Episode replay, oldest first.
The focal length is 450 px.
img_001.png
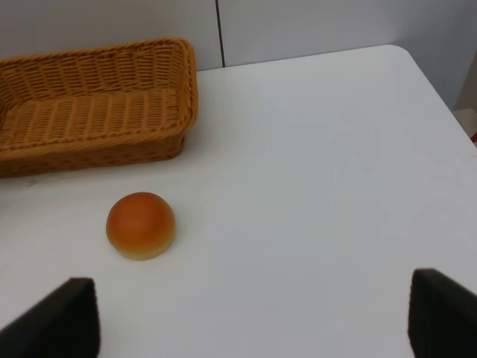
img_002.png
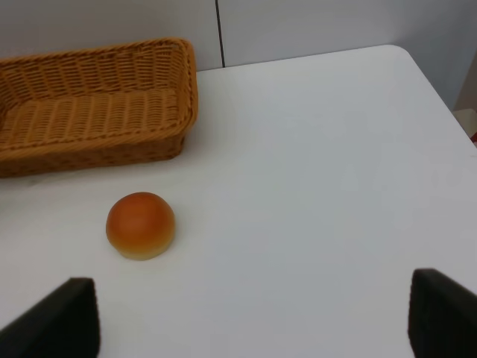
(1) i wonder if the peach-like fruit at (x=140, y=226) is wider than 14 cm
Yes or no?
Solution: no
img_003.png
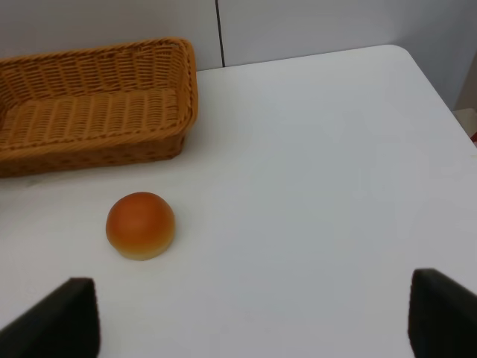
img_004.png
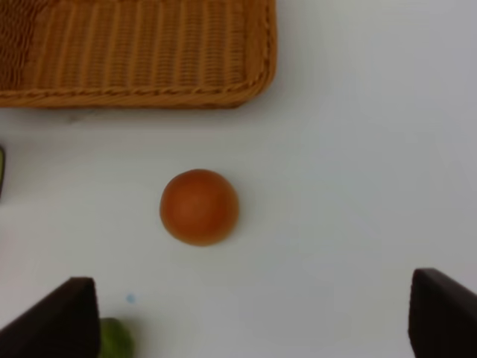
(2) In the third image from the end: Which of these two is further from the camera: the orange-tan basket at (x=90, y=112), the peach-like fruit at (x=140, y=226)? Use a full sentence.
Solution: Comparing the orange-tan basket at (x=90, y=112) with the peach-like fruit at (x=140, y=226), the object at greater depth is the orange-tan basket.
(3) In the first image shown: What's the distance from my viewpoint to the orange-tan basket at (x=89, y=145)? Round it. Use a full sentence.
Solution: The camera sees the orange-tan basket at (x=89, y=145) at a depth of 48 cm.
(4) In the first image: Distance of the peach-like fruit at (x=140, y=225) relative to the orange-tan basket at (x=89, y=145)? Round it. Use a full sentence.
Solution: The distance from the orange-tan basket at (x=89, y=145) to the peach-like fruit at (x=140, y=225) is 12 cm.
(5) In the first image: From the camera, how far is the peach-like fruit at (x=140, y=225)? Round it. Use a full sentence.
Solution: The camera sees the peach-like fruit at (x=140, y=225) at a depth of 42 cm.
